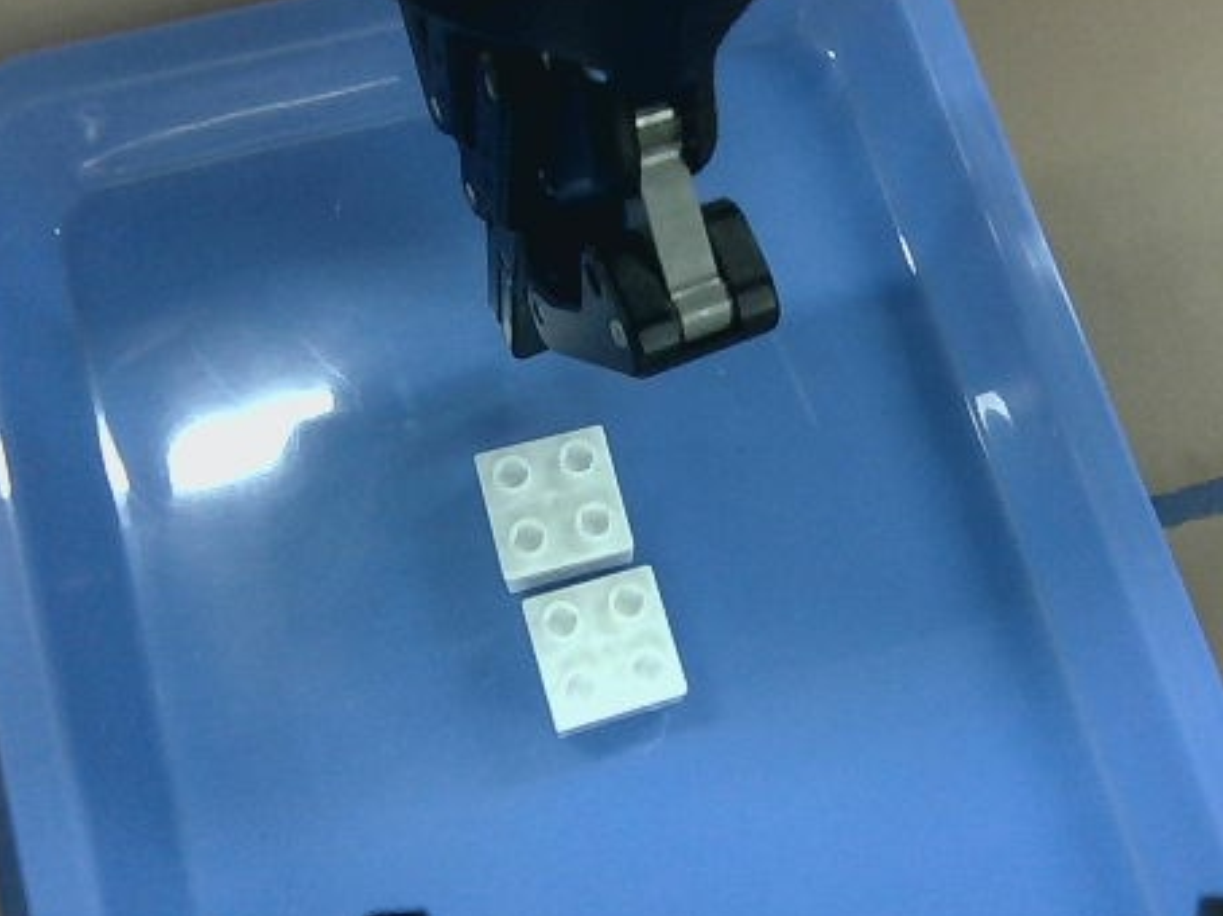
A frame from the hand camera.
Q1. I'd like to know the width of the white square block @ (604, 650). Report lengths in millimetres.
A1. 31

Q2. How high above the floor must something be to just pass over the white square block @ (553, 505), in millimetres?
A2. 26

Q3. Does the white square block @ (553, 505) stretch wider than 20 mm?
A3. Yes

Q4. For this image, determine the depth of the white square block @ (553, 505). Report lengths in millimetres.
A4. 298

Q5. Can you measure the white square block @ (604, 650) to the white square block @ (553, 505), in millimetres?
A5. 37

